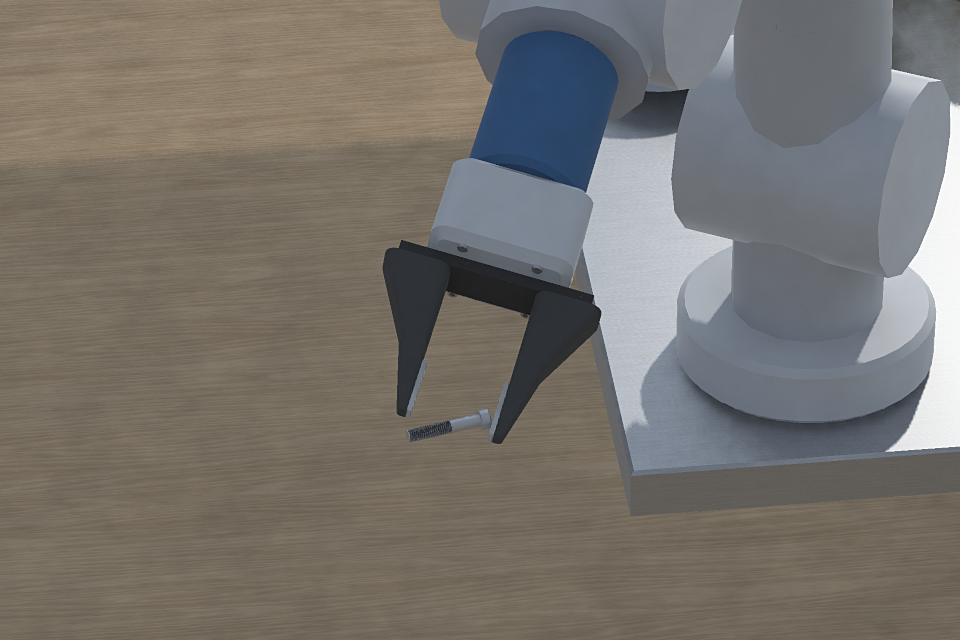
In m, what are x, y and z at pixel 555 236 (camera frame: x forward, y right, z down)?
(1.676, 0.033, -0.037)

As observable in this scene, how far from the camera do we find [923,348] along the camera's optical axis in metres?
2.043

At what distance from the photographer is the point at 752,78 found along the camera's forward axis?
1.954 metres

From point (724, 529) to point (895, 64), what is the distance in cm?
85.4

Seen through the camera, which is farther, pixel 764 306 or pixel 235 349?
pixel 235 349

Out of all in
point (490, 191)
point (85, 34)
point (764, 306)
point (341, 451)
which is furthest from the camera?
point (85, 34)

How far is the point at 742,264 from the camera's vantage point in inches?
80.08

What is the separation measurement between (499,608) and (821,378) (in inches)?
42.02

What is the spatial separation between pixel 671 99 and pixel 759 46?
375 millimetres

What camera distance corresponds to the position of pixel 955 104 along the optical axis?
2.302m

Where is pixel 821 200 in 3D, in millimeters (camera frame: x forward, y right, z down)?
(1963, 176, -62)

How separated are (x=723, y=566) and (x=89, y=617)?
0.512 metres

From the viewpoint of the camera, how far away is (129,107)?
3701 mm

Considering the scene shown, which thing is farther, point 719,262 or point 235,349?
point 235,349

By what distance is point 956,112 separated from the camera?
2.294m

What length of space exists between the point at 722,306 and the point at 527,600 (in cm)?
102.3

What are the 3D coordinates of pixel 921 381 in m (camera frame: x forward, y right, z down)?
(2.055, 0.238, 0.033)

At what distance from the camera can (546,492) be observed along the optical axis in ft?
10.414

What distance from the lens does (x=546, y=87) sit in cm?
171.6

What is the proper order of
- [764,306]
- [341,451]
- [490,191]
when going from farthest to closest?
[341,451] → [764,306] → [490,191]

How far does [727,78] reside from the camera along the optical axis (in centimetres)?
198.8

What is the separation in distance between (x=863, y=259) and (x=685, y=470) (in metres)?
0.145

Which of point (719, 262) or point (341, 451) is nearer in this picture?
point (719, 262)
